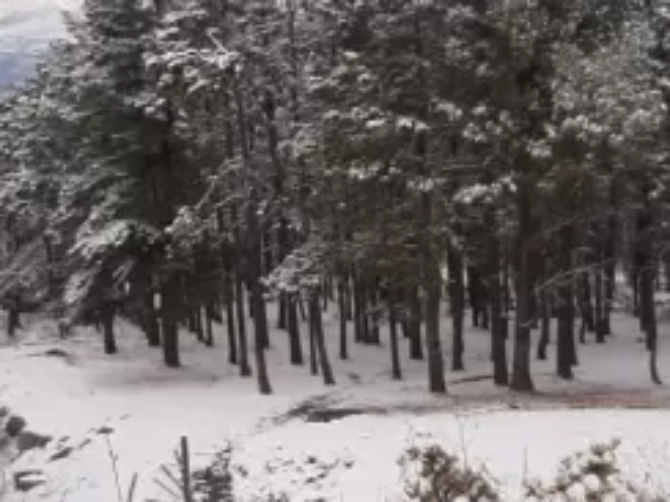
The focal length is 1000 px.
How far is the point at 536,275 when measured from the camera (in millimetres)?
30691

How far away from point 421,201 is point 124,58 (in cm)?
1064

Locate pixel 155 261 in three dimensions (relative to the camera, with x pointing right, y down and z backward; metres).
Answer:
(-5.64, 0.33, -30.85)

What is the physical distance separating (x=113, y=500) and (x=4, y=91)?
38.4 meters

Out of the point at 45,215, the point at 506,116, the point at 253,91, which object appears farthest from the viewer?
the point at 45,215

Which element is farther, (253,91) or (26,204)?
(26,204)

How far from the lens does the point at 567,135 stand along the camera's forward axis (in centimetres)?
2288

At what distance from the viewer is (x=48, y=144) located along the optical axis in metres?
35.6

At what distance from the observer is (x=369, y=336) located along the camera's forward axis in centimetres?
3744

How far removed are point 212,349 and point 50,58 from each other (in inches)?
533

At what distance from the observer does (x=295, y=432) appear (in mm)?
22973

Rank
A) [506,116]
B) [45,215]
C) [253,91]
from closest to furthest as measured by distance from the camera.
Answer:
[506,116] < [253,91] < [45,215]

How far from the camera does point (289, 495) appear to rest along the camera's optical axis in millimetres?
18647

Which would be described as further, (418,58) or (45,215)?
(45,215)

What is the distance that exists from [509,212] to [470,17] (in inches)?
214

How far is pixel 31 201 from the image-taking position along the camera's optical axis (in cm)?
3762

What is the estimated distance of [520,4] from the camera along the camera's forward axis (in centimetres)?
2253

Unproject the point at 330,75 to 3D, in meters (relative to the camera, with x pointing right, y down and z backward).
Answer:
(-0.13, -4.58, -25.90)

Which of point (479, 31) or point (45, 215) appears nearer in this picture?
point (479, 31)

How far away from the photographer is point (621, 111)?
73.0 feet

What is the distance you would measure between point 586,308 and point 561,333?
10.2m

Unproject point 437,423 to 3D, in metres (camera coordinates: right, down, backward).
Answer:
(2.14, 3.64, -21.36)

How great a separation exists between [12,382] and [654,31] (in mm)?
21582
